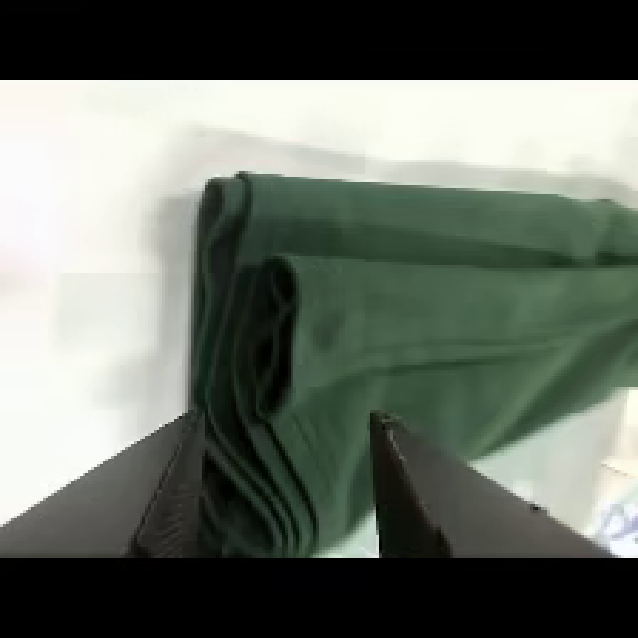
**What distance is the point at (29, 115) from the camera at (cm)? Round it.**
Around 16 cm

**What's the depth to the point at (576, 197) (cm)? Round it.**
Around 43 cm

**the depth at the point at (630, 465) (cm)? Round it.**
Around 79 cm

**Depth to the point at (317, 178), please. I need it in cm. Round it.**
Around 24 cm

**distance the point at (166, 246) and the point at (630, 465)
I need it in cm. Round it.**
Around 75 cm

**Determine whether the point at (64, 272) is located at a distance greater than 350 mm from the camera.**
No

